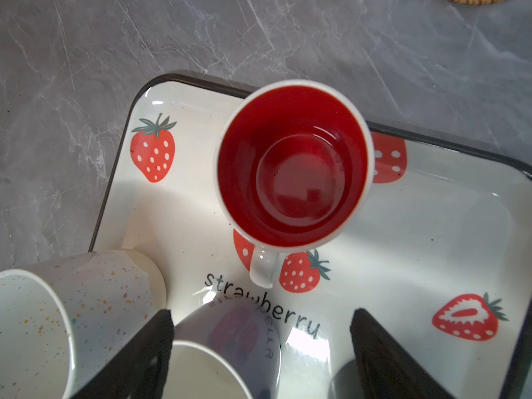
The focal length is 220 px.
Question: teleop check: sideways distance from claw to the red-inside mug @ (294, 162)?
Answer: 2.6 centimetres right

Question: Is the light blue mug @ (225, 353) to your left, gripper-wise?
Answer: Yes

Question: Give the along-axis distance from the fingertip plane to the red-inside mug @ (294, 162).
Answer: 11.5 centimetres

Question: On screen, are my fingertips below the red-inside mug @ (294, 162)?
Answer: Yes

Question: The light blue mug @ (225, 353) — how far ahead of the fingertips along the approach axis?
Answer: 0.9 centimetres

